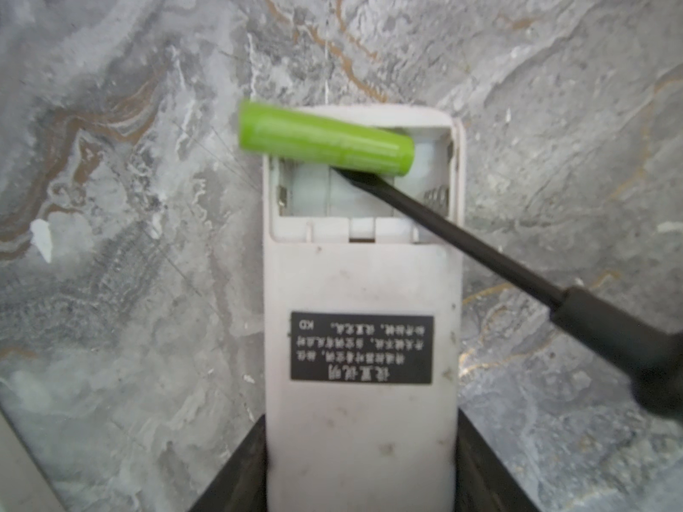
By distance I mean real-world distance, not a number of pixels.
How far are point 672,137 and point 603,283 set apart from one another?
0.04 m

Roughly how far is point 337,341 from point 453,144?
0.06 m

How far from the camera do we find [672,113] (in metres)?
0.08

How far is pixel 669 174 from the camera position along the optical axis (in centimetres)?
8.1

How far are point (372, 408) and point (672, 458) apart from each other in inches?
4.22

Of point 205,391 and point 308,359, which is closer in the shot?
point 308,359

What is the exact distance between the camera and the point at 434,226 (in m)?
0.07

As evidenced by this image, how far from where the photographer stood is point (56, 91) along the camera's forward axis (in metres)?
0.10

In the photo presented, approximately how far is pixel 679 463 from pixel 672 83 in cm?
11.4

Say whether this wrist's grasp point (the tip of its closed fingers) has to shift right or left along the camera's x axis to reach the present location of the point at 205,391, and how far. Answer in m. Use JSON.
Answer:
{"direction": "left", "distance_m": 0.051}

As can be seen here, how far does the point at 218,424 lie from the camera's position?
0.10 m

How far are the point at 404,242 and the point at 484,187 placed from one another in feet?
0.11

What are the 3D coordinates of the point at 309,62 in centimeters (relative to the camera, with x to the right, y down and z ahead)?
(-0.9, -5.4, 8.8)

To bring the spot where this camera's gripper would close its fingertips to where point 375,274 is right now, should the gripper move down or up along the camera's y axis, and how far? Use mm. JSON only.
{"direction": "up", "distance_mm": 49}

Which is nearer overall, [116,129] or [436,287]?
[436,287]

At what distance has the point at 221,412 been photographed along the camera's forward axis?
0.10 metres

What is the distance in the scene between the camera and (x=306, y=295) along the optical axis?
0.246ft

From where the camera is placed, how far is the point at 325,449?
0.07m

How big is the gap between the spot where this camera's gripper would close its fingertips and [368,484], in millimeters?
18

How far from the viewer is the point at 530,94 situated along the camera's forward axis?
83mm

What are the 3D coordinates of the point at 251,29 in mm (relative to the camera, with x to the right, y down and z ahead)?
(-26, -62, 88)

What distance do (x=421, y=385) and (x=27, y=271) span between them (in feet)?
0.43

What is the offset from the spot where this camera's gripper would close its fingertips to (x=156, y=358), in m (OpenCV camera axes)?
(-0.067, -0.021, 0.007)

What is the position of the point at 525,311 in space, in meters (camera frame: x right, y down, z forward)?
(0.059, 0.017, 0.088)
